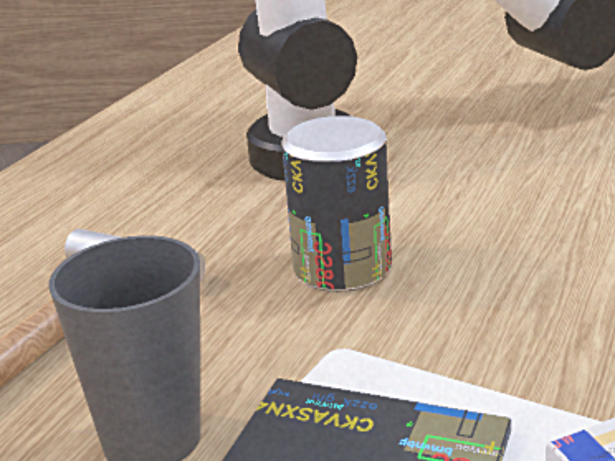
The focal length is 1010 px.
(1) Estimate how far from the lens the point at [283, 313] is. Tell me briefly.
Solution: Close to 71.9 cm.
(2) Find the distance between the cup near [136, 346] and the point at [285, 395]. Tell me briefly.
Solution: About 11.9 cm apart.
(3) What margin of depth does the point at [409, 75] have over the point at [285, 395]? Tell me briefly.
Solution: Estimated 51.5 cm.
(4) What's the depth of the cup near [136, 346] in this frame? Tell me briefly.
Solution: Depth: 53.7 cm.
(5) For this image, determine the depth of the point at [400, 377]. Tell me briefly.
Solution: About 64.3 cm from the camera.
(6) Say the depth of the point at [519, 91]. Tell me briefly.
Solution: Somewhere near 106.4 cm.
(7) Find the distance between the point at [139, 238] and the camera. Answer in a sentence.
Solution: It's roughly 59.2 cm from the lens.
